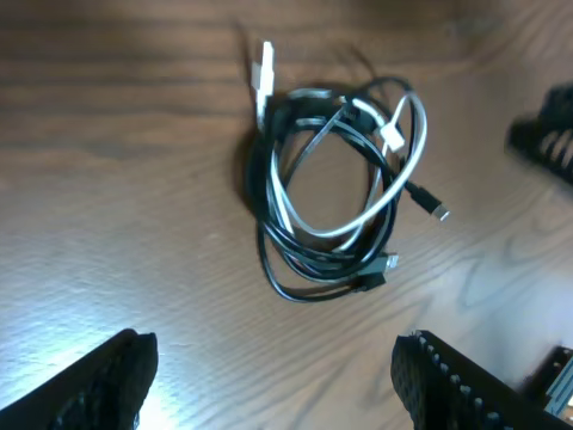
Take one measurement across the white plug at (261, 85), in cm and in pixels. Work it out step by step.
Real size ≈ 5.1 cm
Opposite edges: (259, 127), (265, 41)
Apparent size = √((265 - 259)² + (127 - 41)²) = 86 px
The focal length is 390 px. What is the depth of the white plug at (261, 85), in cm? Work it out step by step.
Distance from the camera = focal length × real size / apparent size = 390 × 5.1 / 86 = 23.1 cm
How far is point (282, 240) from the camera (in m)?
0.24
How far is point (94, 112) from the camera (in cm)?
18.2
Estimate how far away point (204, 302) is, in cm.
22.1
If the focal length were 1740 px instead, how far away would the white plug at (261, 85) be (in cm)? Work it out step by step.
Distance from the camera = focal length × real size / apparent size = 1740 × 5.1 / 86 = 103.2 cm
